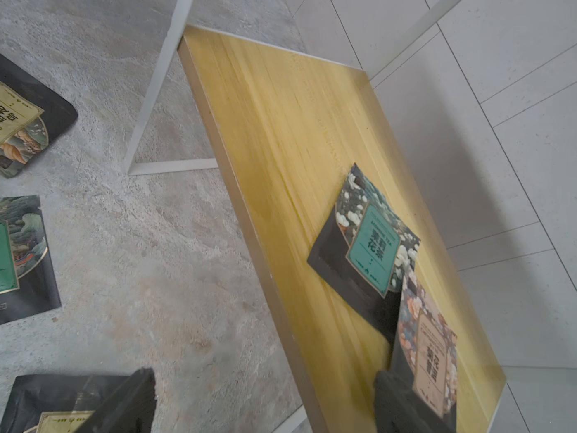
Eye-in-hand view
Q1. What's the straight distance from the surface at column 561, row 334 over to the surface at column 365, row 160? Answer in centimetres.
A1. It comes to 40 centimetres.

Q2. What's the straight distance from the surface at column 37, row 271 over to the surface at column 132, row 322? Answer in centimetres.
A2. It comes to 8 centimetres.

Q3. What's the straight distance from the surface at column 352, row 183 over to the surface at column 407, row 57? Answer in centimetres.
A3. It comes to 39 centimetres.

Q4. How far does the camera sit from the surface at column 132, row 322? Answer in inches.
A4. About 9 inches.

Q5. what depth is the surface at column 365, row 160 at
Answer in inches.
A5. Close to 9 inches.

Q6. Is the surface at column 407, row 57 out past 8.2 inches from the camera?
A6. yes

